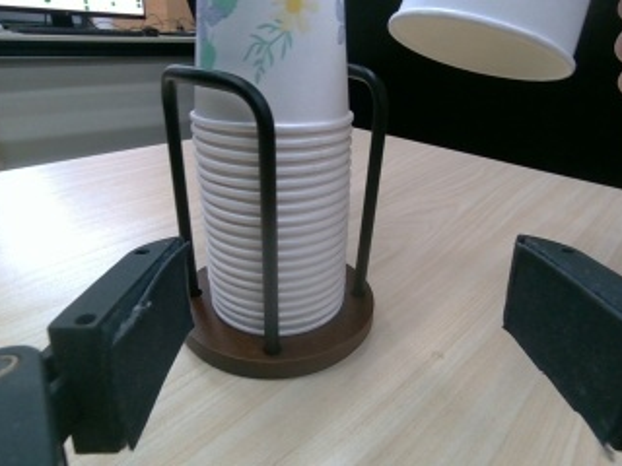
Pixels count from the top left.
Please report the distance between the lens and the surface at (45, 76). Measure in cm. Approx. 132.2 centimetres
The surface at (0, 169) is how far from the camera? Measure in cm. Approx. 131.8 centimetres
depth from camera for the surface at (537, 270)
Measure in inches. Approx. 3.5 inches
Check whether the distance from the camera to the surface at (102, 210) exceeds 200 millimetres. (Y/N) Y
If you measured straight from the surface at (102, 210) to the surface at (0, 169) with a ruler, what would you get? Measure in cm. Approx. 127.7 centimetres
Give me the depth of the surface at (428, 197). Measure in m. Approx. 0.419 metres
